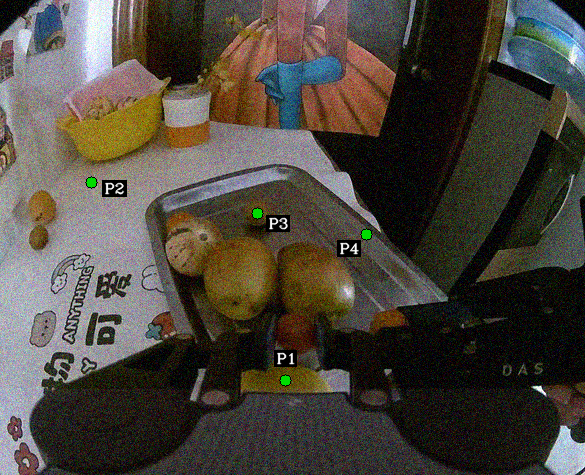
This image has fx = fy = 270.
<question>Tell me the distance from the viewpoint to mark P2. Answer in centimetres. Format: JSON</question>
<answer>{"estimate_cm": 31.9}</answer>
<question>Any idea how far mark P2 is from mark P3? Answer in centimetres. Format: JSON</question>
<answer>{"estimate_cm": 28.8}</answer>
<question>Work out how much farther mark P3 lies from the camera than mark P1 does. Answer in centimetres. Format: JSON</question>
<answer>{"estimate_cm": 14.3}</answer>
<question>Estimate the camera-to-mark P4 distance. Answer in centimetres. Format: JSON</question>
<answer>{"estimate_cm": 26.6}</answer>
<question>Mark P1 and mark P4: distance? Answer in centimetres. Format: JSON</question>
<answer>{"estimate_cm": 18.1}</answer>
